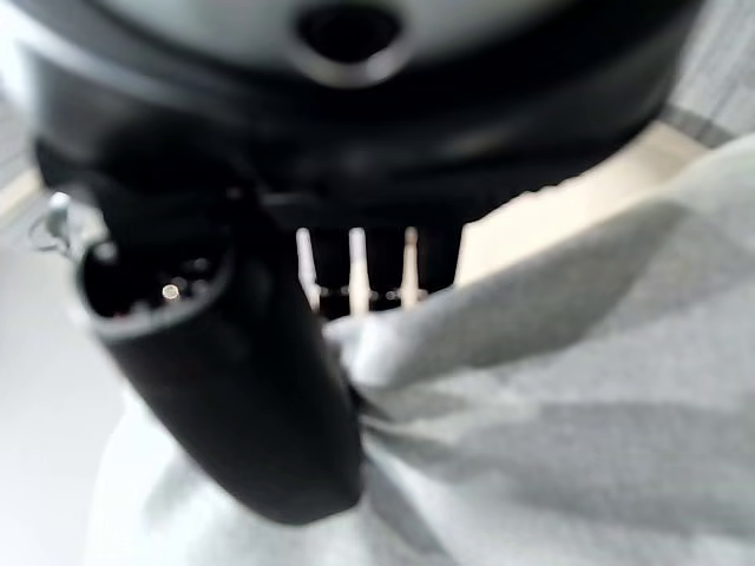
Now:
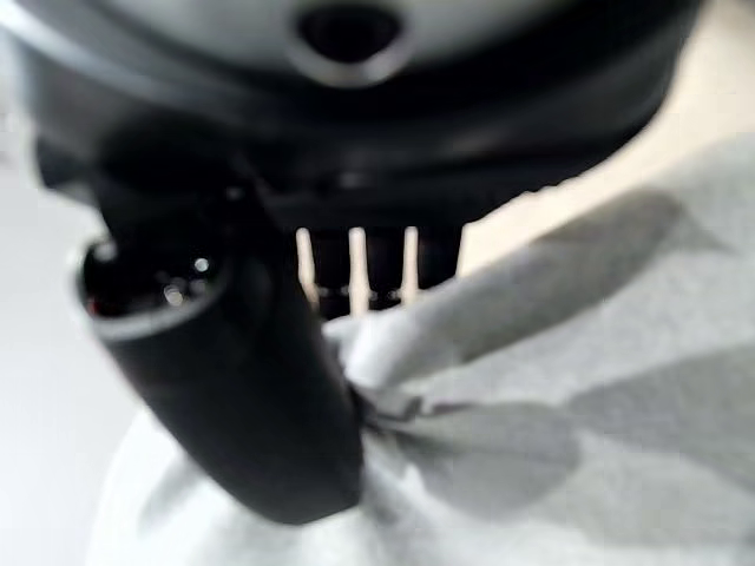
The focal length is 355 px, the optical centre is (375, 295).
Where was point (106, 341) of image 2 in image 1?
on the gripper
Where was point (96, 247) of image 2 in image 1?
on the gripper
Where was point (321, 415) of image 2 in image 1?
on the gripper
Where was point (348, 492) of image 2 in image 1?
on the gripper
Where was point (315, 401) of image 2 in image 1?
on the gripper
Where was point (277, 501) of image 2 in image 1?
on the gripper
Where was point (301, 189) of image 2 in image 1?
on the gripper
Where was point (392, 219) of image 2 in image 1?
on the gripper
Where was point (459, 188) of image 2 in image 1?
on the gripper
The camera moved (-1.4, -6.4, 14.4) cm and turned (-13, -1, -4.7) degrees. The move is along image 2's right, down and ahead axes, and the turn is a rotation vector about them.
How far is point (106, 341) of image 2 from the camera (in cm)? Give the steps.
Same point in image 1: it moves with the camera, so can't triangulate
Depth ≈ 5.8 cm
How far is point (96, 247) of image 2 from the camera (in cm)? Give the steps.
Same point in image 1: it moves with the camera, so can't triangulate
Depth ≈ 6.2 cm
